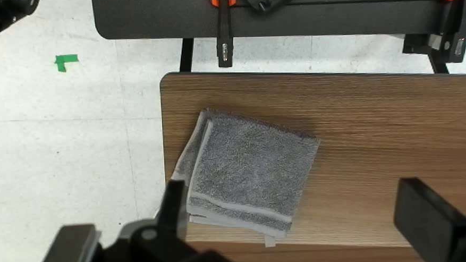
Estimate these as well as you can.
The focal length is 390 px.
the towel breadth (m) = 0.19
